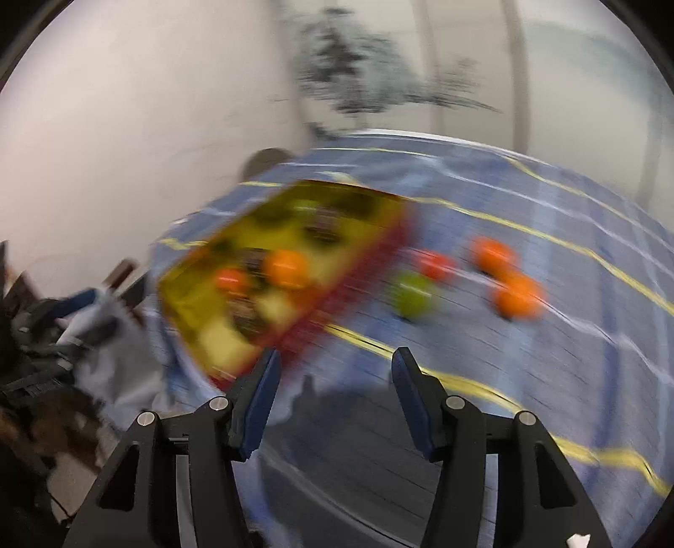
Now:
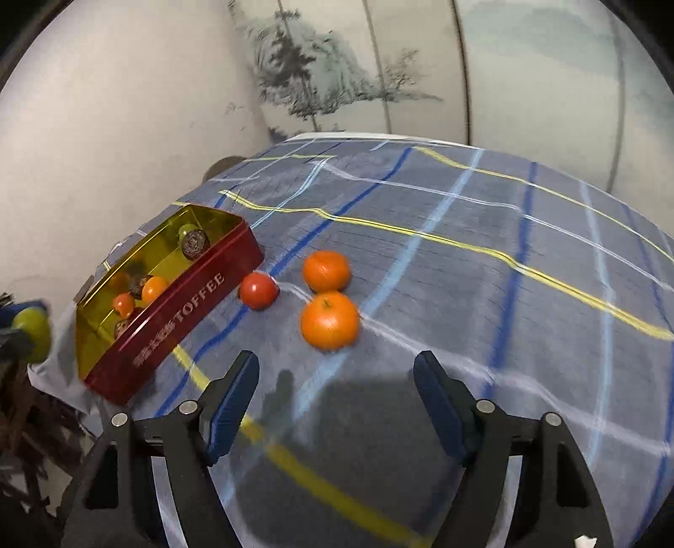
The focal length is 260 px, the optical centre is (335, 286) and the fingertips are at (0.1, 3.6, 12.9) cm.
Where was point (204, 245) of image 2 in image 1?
[340, 223]
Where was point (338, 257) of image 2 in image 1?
[504, 248]
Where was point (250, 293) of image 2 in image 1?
[432, 273]
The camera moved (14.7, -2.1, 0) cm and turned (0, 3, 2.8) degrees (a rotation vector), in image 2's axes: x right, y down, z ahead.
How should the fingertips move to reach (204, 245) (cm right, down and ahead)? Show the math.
Same point in image 1: (340, 223)
Lens distortion: too large to triangulate
Depth ~ 29.0 cm
Right of the camera ~ -16.1 cm
Down from the camera ~ -5.0 cm
Offset = (right, down, depth) - fingertips = (-16.1, -5.0, 29.0) - (0.1, 3.6, 12.9) = (-16.2, -8.6, 16.1) cm
Between the fingers? no
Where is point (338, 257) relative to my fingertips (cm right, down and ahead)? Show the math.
Same point in image 1: (504, 248)
Lens distortion: too large to triangulate
Depth ~ 20.9 cm
Right of the camera = (x - centre x) * depth / focal length = (338 - 335) * 20.9 / 260 = 0.2 cm
Down from the camera = (y - centre y) * depth / focal length = (257 - 286) * 20.9 / 260 = -2.3 cm
Offset = (right, down, depth) - fingertips = (0.2, -2.3, 20.9) - (0.1, 3.6, 12.9) = (0.1, -5.9, 8.0) cm
Between the fingers? no
